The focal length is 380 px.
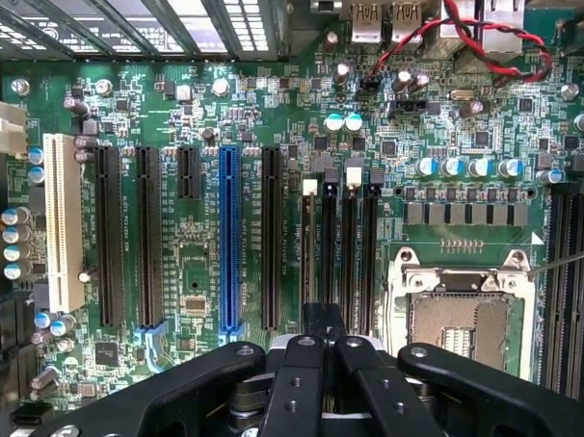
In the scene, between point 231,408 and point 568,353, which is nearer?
point 231,408

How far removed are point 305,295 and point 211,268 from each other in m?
0.050

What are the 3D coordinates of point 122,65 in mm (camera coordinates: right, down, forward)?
(-84, -76, 187)

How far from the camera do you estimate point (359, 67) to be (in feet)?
0.606

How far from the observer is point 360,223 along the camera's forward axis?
7.45 inches

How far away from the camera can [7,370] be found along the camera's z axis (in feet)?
0.497

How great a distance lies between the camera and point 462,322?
7.52 inches

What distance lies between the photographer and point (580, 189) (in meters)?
0.170

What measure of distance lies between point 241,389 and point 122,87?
158 millimetres

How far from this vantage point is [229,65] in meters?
0.187

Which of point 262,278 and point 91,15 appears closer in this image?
point 91,15

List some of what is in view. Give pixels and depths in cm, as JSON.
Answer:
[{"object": "processor socket", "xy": [462, 315], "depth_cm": 19.1}]

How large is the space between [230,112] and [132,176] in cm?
5.9

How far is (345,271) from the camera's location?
0.620 ft

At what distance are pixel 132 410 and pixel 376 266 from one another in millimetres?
137

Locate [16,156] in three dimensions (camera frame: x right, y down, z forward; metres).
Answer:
(-0.137, -0.031, 0.187)

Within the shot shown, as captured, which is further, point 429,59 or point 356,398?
point 429,59

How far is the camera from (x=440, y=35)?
158 millimetres
